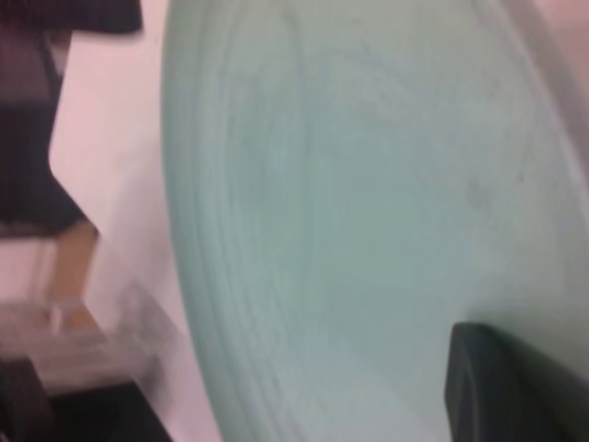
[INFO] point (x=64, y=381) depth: 1277 millimetres.
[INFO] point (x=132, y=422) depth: 1230 millimetres.
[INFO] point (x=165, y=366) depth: 1220 millimetres.
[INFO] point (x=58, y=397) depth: 1237 millimetres.
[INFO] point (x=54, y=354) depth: 1353 millimetres.
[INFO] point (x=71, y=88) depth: 706 millimetres.
